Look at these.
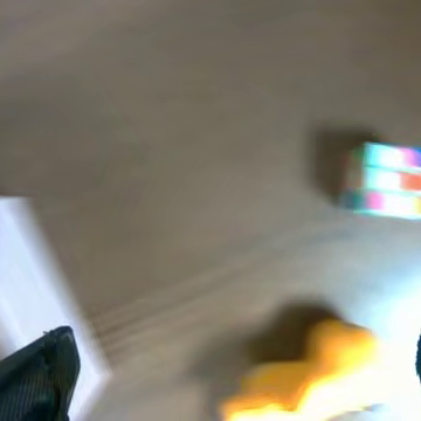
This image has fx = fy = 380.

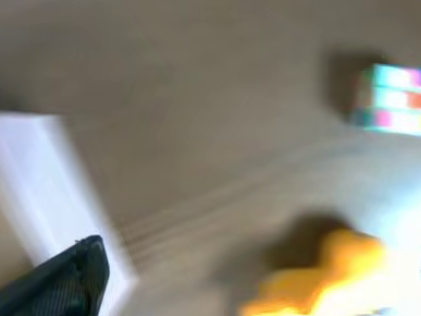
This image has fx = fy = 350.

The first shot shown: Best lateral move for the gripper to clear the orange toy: left.
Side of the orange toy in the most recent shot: right.
